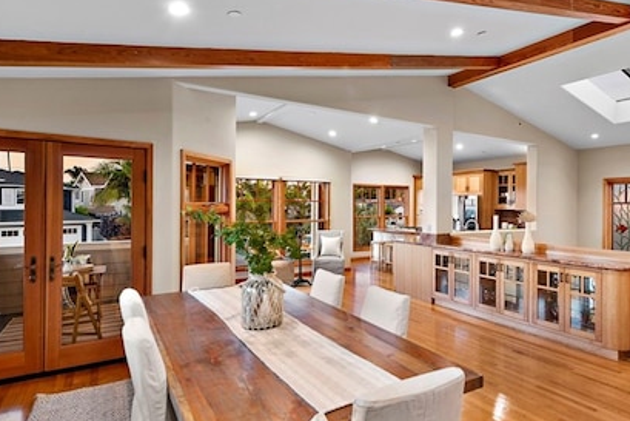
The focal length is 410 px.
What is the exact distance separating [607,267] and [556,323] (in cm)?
83

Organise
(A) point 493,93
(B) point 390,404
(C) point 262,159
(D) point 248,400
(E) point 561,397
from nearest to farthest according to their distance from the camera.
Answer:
(B) point 390,404 < (D) point 248,400 < (E) point 561,397 < (A) point 493,93 < (C) point 262,159

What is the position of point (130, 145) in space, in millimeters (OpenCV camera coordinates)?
(-1606, -577, 3957)

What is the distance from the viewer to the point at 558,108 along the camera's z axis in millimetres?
5829

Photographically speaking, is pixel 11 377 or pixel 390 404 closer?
pixel 390 404

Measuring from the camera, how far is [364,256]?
33.3 ft

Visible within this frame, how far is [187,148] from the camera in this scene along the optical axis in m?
4.35

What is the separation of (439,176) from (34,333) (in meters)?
4.77

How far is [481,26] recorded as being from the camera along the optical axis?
364 centimetres

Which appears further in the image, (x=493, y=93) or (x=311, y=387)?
(x=493, y=93)

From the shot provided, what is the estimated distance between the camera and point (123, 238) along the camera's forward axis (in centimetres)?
404

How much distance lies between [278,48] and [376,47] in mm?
956

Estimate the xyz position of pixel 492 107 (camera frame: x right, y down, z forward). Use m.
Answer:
(2.86, -1.65, 6.26)

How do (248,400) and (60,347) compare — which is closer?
(248,400)

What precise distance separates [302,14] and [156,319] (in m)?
2.24

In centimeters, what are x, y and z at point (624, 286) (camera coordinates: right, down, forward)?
(288, 70, 346)

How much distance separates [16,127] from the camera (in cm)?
355

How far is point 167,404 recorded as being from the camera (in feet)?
5.72

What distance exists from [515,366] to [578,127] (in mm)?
4754

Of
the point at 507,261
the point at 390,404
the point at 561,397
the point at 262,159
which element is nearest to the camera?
the point at 390,404

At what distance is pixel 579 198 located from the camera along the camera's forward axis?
7.43m

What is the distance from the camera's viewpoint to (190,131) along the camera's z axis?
4.39 metres

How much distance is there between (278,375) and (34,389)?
271cm
